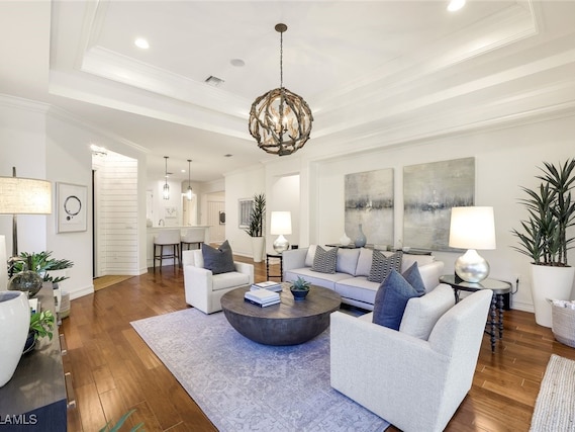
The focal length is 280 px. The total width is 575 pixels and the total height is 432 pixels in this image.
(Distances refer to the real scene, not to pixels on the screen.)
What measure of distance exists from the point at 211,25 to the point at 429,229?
4.07m

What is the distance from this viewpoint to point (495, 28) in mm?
2851

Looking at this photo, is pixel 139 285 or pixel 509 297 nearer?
pixel 509 297

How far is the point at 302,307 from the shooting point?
2797 mm

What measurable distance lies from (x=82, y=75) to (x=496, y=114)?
17.5 feet

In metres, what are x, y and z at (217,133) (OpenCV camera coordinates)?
(-1.25, -1.49, 5.09)

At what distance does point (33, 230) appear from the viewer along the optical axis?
13.0ft

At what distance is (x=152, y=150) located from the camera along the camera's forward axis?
646cm

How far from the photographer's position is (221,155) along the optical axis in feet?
22.6

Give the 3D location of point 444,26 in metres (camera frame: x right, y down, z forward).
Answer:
(1.62, -1.95, 2.89)

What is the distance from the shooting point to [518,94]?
11.4ft

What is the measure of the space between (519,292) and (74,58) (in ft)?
20.4

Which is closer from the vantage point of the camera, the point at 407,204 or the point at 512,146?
the point at 512,146

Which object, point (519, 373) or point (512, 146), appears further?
point (512, 146)

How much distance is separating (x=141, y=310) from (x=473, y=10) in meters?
5.15

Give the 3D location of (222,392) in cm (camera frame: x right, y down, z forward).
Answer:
(-48, 131, 212)

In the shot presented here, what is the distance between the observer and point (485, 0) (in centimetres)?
255

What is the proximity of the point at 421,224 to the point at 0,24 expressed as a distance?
5319 mm

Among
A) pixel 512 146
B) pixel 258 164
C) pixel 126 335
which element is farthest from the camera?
pixel 258 164

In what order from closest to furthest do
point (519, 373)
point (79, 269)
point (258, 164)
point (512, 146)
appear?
point (519, 373), point (512, 146), point (79, 269), point (258, 164)

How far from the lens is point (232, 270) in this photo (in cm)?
430

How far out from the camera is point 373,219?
5288mm

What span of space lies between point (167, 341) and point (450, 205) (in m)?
4.23
